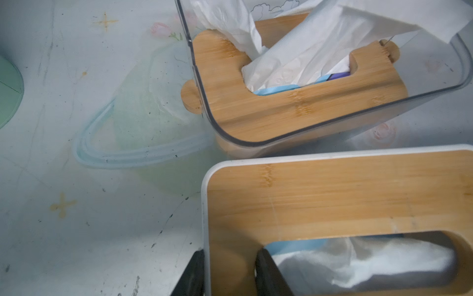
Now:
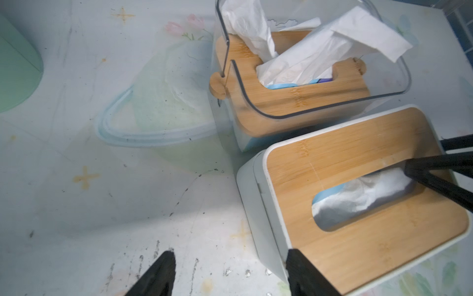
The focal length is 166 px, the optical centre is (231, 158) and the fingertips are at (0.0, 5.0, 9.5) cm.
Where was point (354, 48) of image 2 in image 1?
[379, 28]
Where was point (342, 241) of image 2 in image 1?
out of view
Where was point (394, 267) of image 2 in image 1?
out of view
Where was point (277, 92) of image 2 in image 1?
[270, 98]
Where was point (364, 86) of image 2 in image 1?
[397, 78]
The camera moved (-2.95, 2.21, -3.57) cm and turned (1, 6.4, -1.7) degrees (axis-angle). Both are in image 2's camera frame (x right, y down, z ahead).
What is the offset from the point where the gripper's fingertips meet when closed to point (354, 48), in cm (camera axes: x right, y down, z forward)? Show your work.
Match in image 1: (379, 28)
Lens distortion: small
Corrected for the turn = (379, 28) rotated by (-1, -6.4, 1.7) degrees = (350, 47)
Parallax in x = 350 - 354 = -4 px, too small to triangulate
Estimated depth ~ 14.2 cm
Right of the camera ~ 10.6 cm
Down from the camera ~ -8.8 cm
From the fingertips = (right, down, depth) - fingertips = (10.6, -8.8, 14.2) - (0.0, 5.0, 9.5) = (10.6, -13.8, 4.7) cm
Would closing now pinch that exact spot? no
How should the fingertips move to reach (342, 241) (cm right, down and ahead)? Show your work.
Match in image 1: out of view, so can't triangulate
Estimated depth ~ 13.7 cm
Right of the camera ~ 9.2 cm
Down from the camera ~ 6.4 cm
From the fingertips = (right, down, depth) - fingertips = (9.2, 6.4, 13.7) - (0.0, 5.0, 9.5) = (9.2, 1.4, 4.2) cm
Would closing now pinch that exact spot? no
